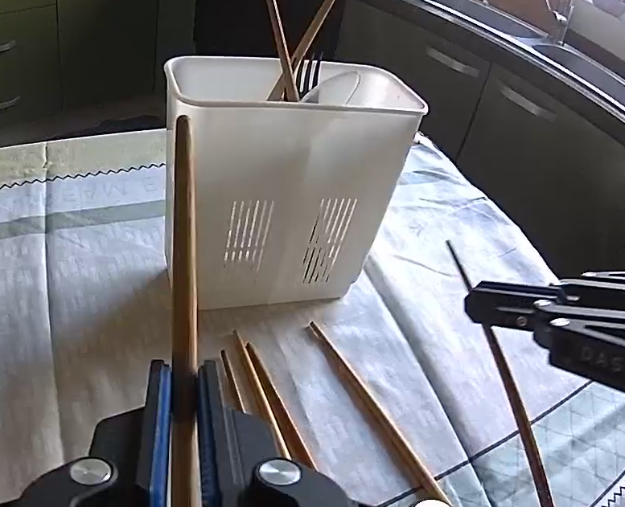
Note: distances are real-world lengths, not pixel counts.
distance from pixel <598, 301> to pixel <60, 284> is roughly 13.5 inches
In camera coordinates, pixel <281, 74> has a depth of 11.3 inches.
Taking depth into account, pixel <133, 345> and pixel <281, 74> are 7.6 inches apart.
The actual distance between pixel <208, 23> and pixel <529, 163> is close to 42.8 inches.
